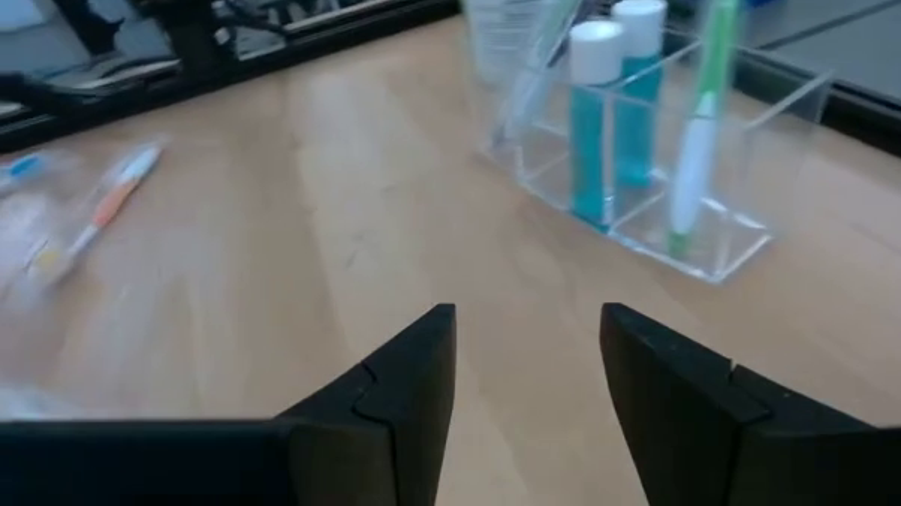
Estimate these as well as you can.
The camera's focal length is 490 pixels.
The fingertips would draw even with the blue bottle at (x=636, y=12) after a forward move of 0.14 meters.
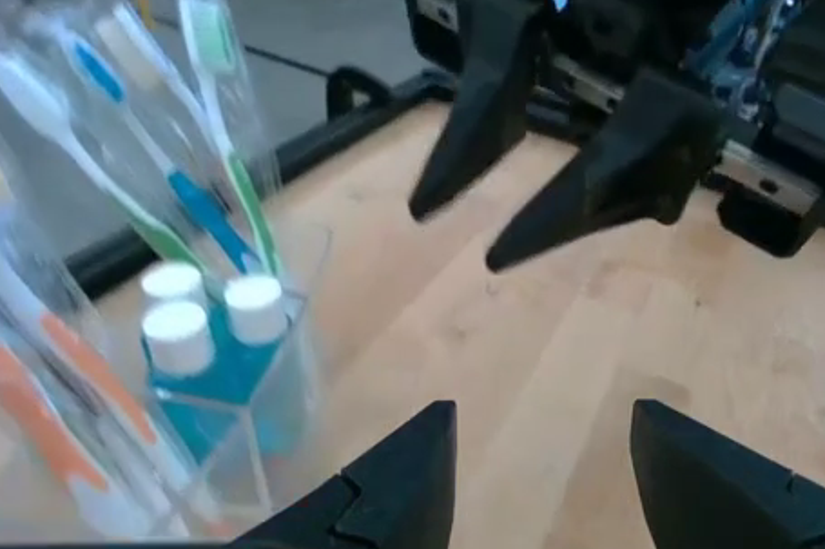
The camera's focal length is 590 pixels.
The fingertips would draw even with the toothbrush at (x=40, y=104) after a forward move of 0.14 meters.
